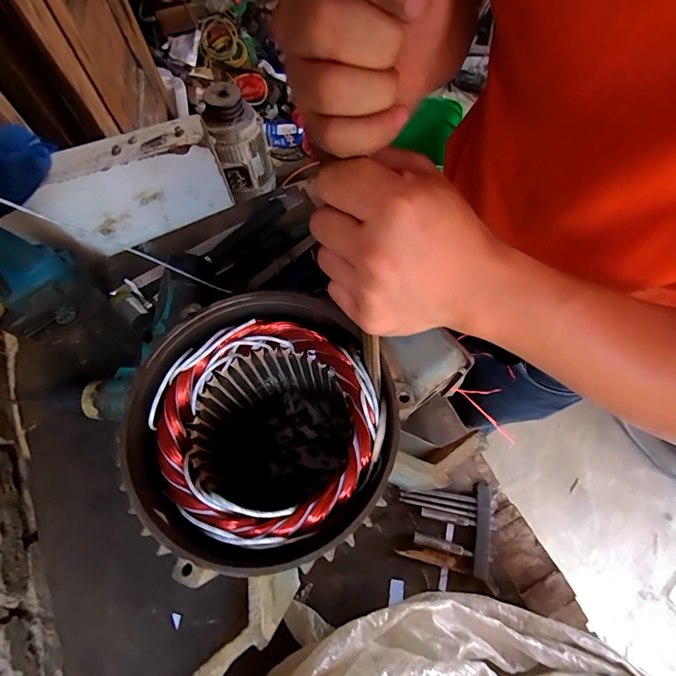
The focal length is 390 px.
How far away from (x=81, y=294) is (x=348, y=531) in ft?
1.49

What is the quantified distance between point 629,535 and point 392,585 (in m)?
1.06

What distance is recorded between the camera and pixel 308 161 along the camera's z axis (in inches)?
54.47

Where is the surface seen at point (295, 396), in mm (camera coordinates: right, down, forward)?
(-51, 69, 473)

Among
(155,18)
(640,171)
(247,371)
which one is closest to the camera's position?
(640,171)

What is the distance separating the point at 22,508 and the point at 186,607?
0.40m

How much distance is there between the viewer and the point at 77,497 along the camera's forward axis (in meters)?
0.45

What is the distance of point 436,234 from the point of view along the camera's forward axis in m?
0.19

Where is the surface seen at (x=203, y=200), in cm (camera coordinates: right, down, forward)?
(-18.9, -19.4, 55.6)

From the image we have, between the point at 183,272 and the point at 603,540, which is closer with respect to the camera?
the point at 183,272

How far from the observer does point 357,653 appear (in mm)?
275

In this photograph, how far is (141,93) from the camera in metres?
0.91

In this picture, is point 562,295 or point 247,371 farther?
point 247,371

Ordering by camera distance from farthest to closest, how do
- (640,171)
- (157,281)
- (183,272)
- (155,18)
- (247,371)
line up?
(155,18), (157,281), (183,272), (247,371), (640,171)

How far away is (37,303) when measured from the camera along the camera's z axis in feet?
1.49

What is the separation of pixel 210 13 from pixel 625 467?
1790 mm

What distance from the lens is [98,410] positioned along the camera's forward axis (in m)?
0.43

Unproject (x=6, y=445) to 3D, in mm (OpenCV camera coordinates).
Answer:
(-521, 167, 628)

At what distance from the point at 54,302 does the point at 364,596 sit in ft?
1.55

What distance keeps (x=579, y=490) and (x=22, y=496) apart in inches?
51.22

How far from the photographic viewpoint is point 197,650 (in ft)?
1.23

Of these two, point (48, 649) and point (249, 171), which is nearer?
point (48, 649)

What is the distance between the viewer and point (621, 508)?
3.604 ft
